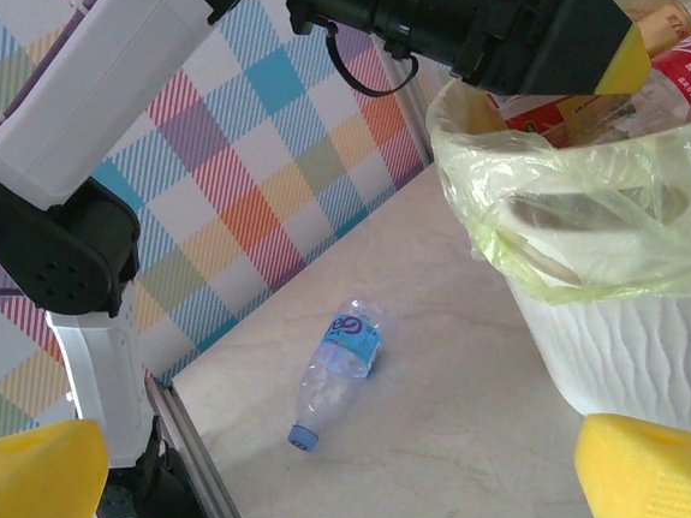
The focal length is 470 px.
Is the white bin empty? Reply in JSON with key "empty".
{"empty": "no"}
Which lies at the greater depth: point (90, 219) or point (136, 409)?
point (136, 409)
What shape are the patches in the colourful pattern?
The patches are square.
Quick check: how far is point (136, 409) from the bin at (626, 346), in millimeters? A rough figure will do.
around 414 millimetres
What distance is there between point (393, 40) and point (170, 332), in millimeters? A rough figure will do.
around 691 millimetres
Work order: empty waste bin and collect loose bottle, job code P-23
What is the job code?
The job code is P-23.
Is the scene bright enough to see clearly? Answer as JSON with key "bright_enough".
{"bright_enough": true}
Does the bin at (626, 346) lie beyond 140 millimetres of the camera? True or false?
true
